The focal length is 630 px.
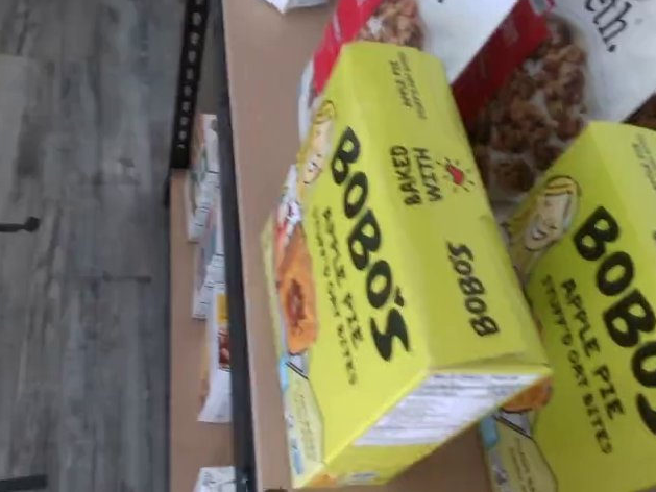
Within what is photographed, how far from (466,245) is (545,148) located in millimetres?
192

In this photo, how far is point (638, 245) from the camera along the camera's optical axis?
258 mm

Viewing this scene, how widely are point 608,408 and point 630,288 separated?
5.1 centimetres

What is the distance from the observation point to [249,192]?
409 millimetres

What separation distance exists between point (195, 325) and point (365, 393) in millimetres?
859

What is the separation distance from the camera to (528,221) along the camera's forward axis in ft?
1.076

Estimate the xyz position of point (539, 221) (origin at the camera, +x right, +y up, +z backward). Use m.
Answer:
(0.108, 0.012, -0.319)

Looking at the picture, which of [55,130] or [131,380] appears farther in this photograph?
[55,130]

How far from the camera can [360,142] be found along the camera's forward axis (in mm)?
253

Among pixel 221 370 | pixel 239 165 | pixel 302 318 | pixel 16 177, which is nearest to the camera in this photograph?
pixel 302 318

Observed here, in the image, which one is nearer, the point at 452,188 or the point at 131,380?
the point at 452,188

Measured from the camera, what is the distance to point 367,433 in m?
0.244

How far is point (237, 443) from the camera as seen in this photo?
359 mm

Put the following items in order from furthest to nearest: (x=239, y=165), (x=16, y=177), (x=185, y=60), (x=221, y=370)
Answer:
(x=16, y=177) → (x=185, y=60) → (x=221, y=370) → (x=239, y=165)

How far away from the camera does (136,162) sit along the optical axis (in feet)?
4.328

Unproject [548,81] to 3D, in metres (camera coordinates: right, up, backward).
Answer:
(0.130, 0.097, -0.374)

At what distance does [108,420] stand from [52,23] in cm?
98.7

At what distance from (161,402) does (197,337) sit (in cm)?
12.2

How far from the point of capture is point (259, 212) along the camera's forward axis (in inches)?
15.87

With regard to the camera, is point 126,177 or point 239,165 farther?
point 126,177

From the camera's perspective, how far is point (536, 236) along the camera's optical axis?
320mm

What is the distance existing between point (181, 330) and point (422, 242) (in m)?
0.885

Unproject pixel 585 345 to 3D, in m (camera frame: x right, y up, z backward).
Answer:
(0.114, -0.044, -0.278)
